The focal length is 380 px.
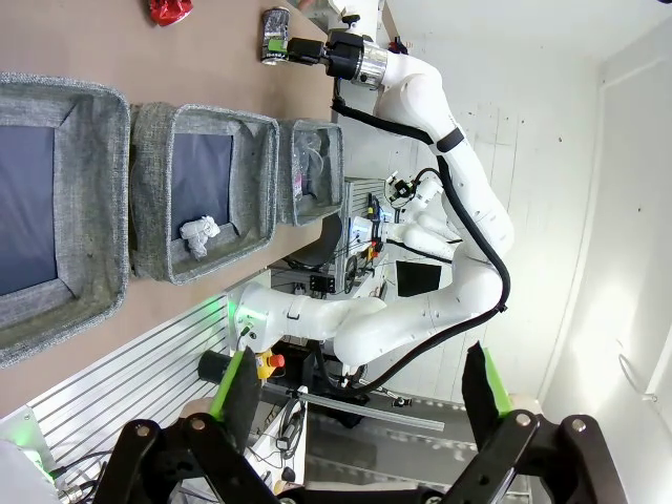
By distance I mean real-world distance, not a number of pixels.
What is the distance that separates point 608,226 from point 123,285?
331.4 centimetres

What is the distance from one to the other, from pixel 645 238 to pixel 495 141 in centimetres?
165.7

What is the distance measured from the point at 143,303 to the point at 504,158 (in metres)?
3.376

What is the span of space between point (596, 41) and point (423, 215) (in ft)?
7.207

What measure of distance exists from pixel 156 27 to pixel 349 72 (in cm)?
37.9

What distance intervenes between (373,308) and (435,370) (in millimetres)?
3186

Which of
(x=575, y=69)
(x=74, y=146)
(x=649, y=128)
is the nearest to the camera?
(x=74, y=146)

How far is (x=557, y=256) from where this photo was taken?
3.216 meters

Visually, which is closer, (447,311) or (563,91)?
(447,311)

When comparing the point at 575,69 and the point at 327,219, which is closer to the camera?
the point at 327,219

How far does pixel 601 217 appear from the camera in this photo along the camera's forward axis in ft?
9.073

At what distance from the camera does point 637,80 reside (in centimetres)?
198.3

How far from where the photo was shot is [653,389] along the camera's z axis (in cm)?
153.6

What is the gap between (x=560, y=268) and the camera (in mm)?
3227

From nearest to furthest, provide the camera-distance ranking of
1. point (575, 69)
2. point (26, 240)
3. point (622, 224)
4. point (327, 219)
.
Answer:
point (26, 240) → point (327, 219) → point (622, 224) → point (575, 69)

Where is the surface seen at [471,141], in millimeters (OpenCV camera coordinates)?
(1199, -1063, 3248)

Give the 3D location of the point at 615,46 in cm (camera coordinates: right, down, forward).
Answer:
(222.3, -170.4, 215.0)

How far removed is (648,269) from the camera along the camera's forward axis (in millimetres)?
1870

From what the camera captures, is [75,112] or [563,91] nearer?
[75,112]

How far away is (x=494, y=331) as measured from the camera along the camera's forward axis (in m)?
3.604

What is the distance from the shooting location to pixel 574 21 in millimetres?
2089

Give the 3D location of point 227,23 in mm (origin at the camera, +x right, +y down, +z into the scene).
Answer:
(-190, -390, 533)

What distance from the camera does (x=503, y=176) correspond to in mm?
3230
